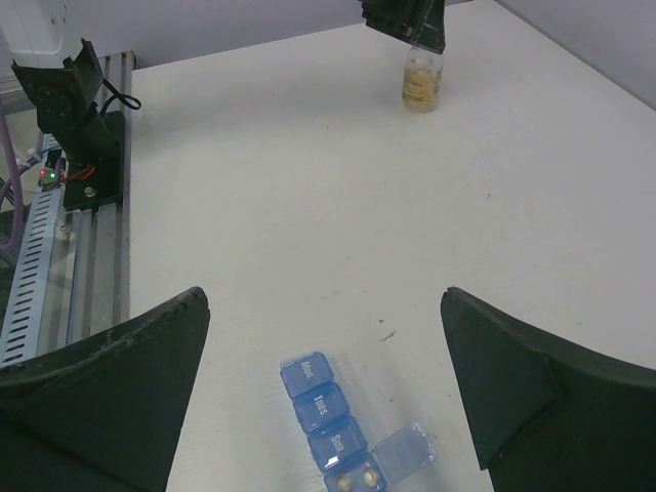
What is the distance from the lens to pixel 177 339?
118 mm

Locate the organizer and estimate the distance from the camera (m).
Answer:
(326, 410), 0.303 m

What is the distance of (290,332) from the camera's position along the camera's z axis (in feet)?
1.22

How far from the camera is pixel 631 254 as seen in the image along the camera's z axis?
0.40 meters

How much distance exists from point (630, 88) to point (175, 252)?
0.69 metres

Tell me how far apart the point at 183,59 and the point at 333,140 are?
17.50 inches

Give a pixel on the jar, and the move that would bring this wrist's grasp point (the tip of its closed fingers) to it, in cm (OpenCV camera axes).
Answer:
(420, 77), offset (12.6, -25.2, 39.2)

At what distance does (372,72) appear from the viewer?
0.65m

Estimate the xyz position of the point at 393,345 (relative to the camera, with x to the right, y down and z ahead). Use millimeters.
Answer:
(57, 87, 357)

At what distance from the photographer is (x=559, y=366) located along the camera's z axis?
77mm

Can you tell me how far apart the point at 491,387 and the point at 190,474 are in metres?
0.28

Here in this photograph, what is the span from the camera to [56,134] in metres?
0.48

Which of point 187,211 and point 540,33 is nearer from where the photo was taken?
point 187,211

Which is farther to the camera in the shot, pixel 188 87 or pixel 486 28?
pixel 486 28

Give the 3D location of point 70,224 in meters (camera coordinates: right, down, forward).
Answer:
(-0.312, -0.029, 0.476)

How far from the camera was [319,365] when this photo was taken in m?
0.33

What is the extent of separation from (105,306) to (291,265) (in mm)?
192

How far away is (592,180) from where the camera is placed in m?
0.47

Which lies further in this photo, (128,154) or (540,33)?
(540,33)
